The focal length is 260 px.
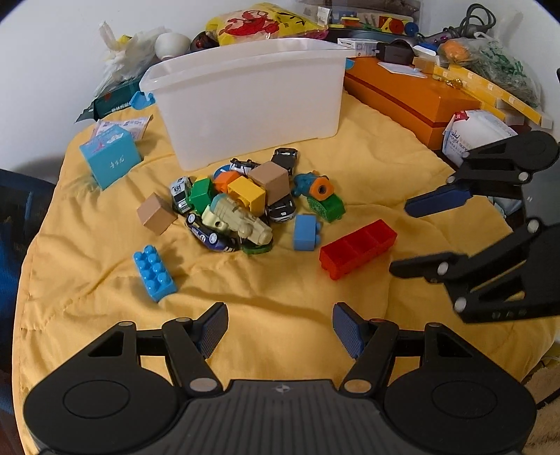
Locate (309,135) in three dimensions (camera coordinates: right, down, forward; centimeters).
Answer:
(4.2, -16.4, 34.8)

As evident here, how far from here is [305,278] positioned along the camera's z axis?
8.72 inches

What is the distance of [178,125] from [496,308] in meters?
0.34

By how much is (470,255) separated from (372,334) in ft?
0.66

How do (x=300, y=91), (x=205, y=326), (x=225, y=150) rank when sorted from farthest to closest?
1. (x=225, y=150)
2. (x=300, y=91)
3. (x=205, y=326)

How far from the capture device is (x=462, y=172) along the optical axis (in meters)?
0.15

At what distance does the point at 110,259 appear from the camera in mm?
240

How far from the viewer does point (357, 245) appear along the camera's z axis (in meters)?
0.21

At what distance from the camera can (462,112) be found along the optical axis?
0.28 m

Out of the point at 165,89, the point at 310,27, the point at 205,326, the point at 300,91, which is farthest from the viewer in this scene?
the point at 310,27

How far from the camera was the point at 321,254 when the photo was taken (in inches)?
8.33

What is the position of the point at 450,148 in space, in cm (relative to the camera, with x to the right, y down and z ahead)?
(27.2, -16.3, 33.0)

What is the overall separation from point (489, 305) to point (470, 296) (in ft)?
0.04

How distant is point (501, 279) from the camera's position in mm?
92

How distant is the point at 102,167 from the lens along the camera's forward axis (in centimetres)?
30.7

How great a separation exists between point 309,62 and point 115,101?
19.45 inches

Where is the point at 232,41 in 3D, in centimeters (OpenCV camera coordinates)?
(-10.1, -44.4, 42.1)

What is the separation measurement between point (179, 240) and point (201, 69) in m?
0.18

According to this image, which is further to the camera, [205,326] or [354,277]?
[354,277]

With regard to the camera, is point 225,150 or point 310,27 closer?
point 225,150

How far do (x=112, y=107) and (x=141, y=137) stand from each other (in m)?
0.22

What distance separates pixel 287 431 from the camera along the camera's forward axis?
46 mm

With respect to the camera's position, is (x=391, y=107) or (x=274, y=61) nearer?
(x=274, y=61)
